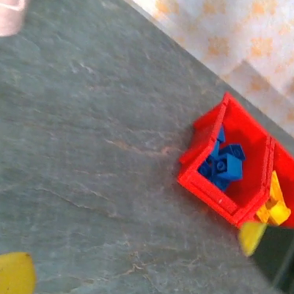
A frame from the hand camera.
How far apart sideways are the gripper tips and the blue legos @ <223, 165>, and in what direction? -> right 3.0 inches
How far in the gripper's pointing direction does the containers @ <209, 199> lie beyond the fingertips? -> 11.3 inches
Identify whether the containers @ <209, 199> is left or right of the gripper in the image. -> right
